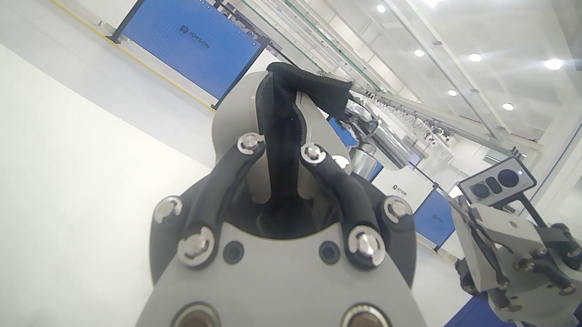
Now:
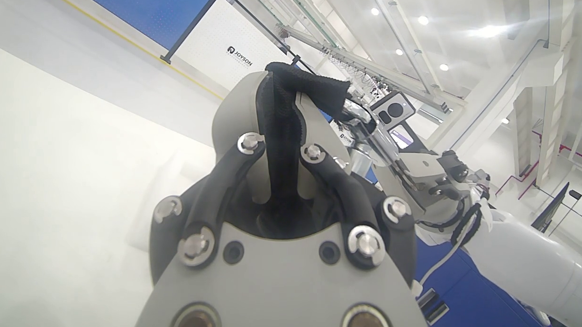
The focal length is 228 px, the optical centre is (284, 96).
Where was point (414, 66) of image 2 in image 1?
[473, 107]
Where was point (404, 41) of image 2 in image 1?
[457, 81]
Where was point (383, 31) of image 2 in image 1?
[431, 72]
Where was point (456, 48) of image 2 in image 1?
[519, 85]
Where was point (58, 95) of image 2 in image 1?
[120, 135]
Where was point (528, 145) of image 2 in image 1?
out of view
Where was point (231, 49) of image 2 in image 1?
hidden
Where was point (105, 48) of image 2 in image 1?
[165, 98]
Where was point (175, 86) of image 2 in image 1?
hidden
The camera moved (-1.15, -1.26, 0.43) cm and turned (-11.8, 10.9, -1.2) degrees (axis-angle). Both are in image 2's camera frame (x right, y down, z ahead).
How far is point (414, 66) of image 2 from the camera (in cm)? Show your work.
Match in image 1: (473, 107)
Lens distortion: too large to triangulate
Depth by eye: about 514.2 cm
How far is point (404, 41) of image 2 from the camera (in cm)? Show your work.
Match in image 1: (457, 81)
Lens distortion: small
Corrected for the turn = (457, 81) rotated by (11.8, -10.9, 1.2) degrees = (401, 40)
Parallax in x = 401 - 404 = -3 px, too small to triangulate
Depth by eye: about 496.6 cm
